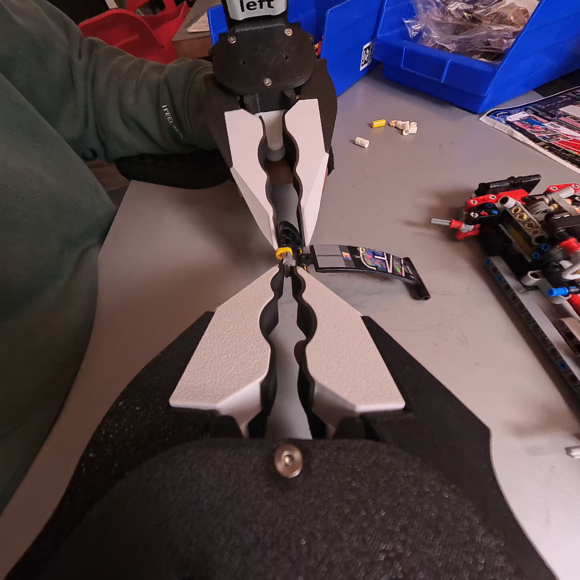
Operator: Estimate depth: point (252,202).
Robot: 165mm
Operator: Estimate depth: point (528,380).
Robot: 150mm
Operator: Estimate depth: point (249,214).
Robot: 261mm
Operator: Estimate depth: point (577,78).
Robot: 337mm
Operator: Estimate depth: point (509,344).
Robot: 162mm
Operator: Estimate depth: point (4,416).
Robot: 147mm
